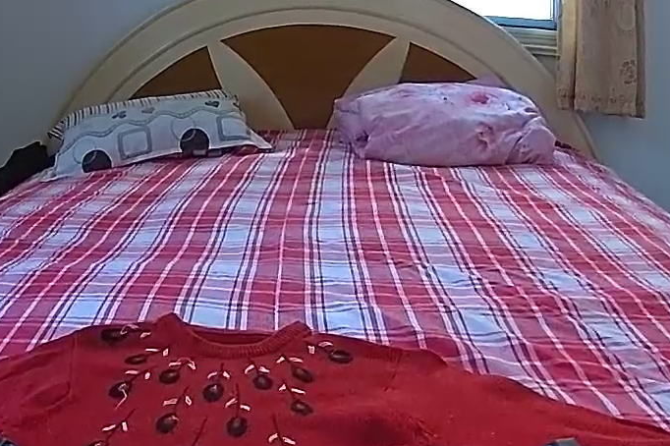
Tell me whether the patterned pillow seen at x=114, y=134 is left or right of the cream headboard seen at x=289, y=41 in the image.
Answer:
Left.
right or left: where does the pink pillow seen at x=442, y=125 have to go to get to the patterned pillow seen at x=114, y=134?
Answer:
Left.
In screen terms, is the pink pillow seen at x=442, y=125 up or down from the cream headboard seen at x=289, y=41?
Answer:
Down.
